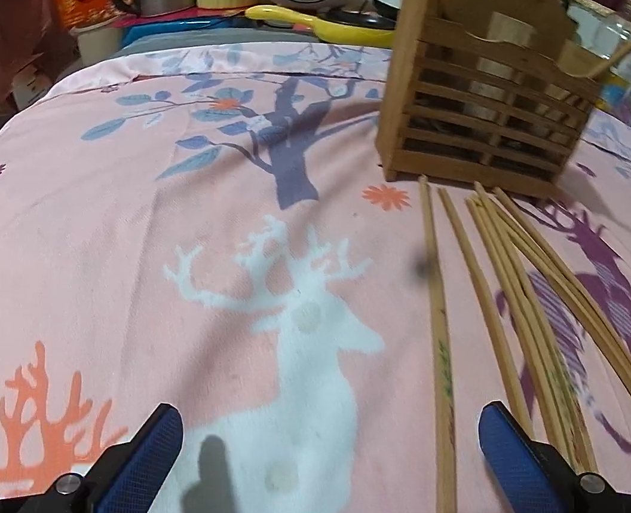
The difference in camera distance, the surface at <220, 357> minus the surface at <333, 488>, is 3 cm.
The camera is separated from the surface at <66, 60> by 150 cm.
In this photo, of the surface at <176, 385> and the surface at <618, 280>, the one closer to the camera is the surface at <176, 385>.
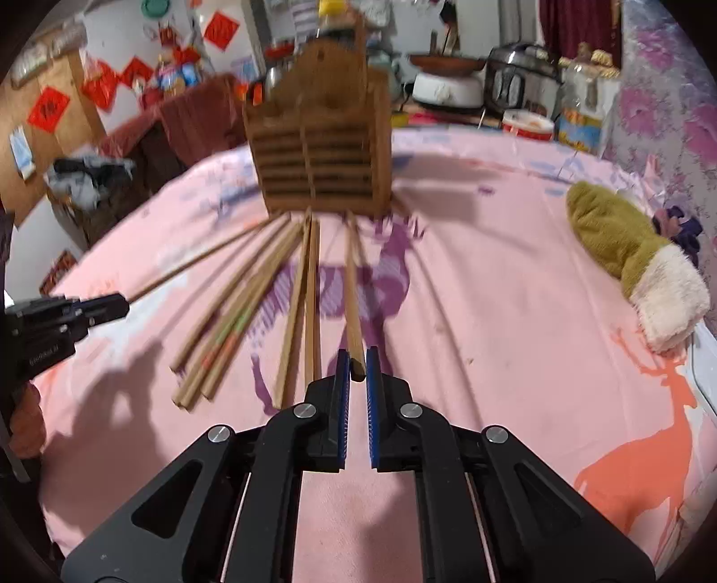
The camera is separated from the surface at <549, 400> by 13 cm.
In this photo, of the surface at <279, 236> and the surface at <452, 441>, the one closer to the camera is the surface at <452, 441>.
